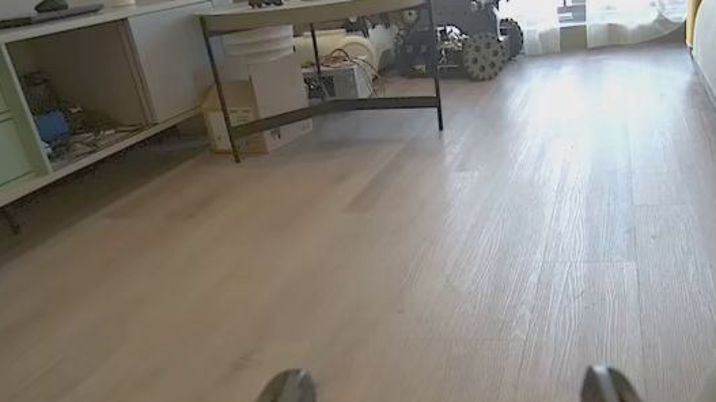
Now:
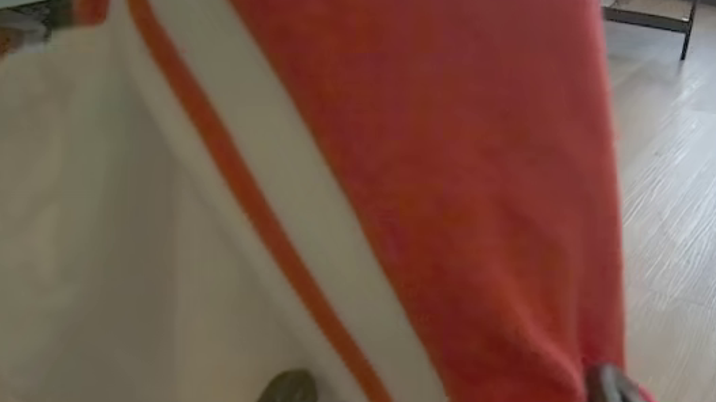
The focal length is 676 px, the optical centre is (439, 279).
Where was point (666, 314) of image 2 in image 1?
[463, 357]
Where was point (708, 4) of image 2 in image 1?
[454, 78]
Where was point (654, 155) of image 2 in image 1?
[434, 218]
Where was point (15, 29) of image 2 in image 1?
out of view
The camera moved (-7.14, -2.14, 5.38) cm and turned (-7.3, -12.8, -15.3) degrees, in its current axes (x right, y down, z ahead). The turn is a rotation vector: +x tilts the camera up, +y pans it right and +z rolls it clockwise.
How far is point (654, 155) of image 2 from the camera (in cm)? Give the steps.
Match in image 1: (434, 218)
Lens distortion: small
Without the rotation = (434, 218) rotated by (7.3, 12.8, 15.3) degrees = (616, 149)
Parallax in x = 616 - 654 = -38 px
Pixels from centre = 616 - 439 = 177 px
Depth = (focal length * move right - pixels from centre * move ahead) / parallax = (676 * (-7.14) - 177 * 5.38) / (-38) = (-4826.64 - 952.26) / (-38) = -5778.9 / (-38) = 152.1 cm
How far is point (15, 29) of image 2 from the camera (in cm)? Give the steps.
Match in image 1: out of view, so can't triangulate
Estimated depth: about 142.5 cm
